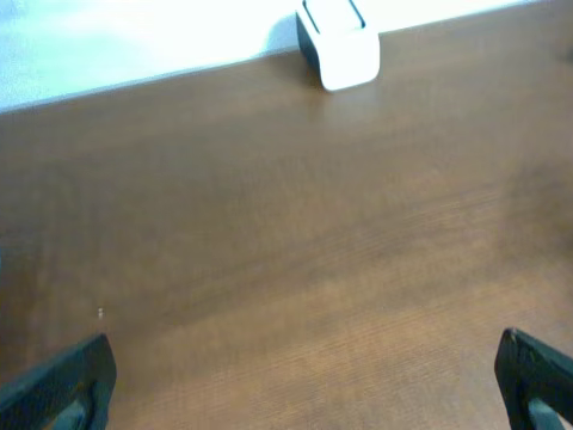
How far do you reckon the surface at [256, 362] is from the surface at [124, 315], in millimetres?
Straight line: 127 millimetres.

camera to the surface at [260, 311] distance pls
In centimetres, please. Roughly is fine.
The surface at [260, 311] sits about 34 centimetres away.

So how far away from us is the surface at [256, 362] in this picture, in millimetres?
About 312 millimetres.

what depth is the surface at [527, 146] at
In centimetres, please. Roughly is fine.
Estimated at 45 centimetres.

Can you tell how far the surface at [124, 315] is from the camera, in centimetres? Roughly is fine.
Somewhere near 35 centimetres.

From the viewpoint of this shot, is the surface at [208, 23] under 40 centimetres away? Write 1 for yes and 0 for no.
0

